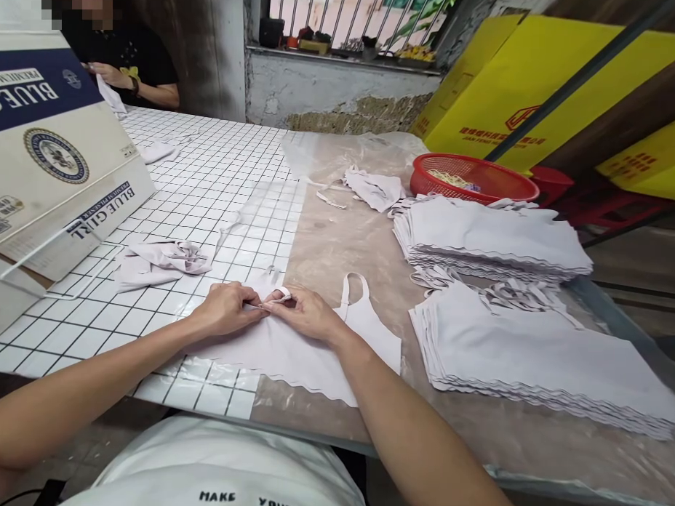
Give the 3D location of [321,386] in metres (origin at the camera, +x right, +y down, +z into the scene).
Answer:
(-0.024, 0.229, 0.307)

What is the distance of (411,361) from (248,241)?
38.0 cm

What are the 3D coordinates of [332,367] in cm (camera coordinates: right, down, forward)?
(-1.0, 20.7, 32.8)

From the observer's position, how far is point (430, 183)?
0.725 metres

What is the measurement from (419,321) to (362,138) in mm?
944

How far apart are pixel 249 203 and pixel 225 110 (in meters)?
1.721

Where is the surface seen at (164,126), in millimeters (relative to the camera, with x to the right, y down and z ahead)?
(-652, -652, 737)

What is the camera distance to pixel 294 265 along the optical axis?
0.441 m

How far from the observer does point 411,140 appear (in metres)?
0.900

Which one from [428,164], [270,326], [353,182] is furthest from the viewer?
[428,164]

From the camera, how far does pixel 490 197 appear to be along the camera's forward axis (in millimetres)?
649

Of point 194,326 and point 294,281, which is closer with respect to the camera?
point 194,326

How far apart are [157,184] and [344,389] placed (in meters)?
0.689

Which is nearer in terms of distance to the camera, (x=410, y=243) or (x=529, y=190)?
(x=410, y=243)

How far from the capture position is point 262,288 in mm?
376

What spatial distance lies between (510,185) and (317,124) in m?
1.524

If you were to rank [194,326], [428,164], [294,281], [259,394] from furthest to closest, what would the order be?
1. [428,164]
2. [294,281]
3. [259,394]
4. [194,326]

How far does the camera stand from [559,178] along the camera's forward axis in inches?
73.59

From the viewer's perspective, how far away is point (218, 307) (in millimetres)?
269

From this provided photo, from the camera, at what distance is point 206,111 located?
1.514m

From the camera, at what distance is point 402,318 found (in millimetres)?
435

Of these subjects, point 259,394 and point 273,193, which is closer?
point 259,394

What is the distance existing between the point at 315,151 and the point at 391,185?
350 mm
